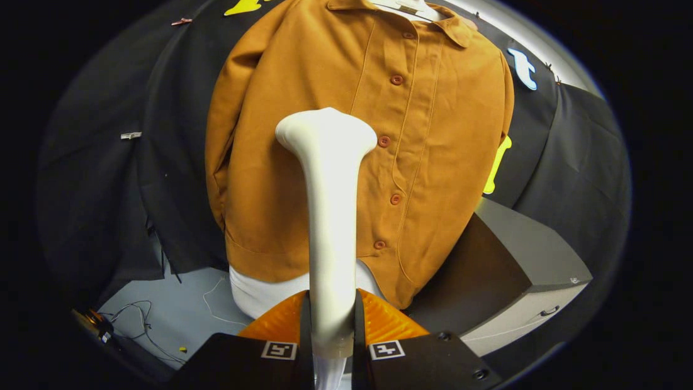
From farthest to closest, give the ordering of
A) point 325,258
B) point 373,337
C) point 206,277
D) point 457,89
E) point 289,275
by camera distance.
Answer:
point 206,277
point 289,275
point 457,89
point 325,258
point 373,337

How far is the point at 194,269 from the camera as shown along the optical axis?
0.987 metres

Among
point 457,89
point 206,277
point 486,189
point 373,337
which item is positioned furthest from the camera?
point 206,277

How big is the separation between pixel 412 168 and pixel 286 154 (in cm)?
15.9

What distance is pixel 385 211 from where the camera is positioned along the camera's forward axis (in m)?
0.265

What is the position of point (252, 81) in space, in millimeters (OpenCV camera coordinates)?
(-114, -167, 202)

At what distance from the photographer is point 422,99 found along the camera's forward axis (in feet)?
0.737

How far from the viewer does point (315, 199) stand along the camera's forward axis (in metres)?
0.134

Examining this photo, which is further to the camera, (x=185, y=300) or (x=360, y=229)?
(x=185, y=300)

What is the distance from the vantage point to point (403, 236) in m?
0.273

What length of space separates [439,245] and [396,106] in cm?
22.5

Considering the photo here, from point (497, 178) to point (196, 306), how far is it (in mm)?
1762

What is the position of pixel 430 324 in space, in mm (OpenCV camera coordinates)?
(139, 233, 246)

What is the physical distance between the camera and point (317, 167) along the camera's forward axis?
0.139 m

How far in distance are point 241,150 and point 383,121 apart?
181 millimetres

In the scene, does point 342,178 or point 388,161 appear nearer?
point 342,178

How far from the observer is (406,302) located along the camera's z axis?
0.297 metres

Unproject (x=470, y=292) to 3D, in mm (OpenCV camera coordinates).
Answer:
(163, 140, 201)

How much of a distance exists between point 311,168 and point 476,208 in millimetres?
285

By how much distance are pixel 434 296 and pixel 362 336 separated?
0.871 feet

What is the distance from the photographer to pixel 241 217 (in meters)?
0.263

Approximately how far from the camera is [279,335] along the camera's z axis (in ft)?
0.238

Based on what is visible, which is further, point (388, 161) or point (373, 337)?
point (388, 161)
